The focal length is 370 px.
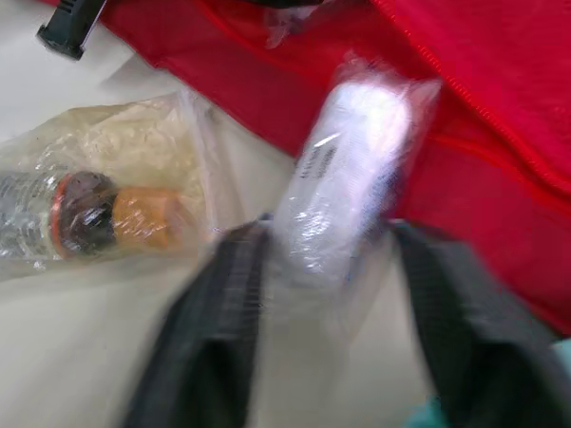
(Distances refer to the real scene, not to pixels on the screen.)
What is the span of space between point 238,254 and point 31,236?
72 millimetres

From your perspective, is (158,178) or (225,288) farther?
(158,178)

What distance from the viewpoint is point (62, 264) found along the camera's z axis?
0.363ft

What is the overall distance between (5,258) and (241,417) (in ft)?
0.294

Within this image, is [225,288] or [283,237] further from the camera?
[283,237]

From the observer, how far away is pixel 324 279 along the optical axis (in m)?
0.092

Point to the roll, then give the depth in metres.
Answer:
[341,176], 0.103 metres

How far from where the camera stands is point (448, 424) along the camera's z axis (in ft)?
0.225

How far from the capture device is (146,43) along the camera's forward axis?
0.491 ft

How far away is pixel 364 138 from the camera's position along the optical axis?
107 mm

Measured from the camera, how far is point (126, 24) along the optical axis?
6.02 inches

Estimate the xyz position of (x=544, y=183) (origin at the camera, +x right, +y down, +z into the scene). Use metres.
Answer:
(0.077, -0.009, 0.107)

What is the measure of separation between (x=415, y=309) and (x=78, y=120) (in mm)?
124

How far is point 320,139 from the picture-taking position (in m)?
0.099

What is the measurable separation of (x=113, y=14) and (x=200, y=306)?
14.6cm

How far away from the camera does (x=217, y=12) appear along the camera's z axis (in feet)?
0.489

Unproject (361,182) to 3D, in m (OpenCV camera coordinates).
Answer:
(0.021, -0.009, 0.103)

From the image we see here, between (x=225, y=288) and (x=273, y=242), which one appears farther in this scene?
(x=273, y=242)
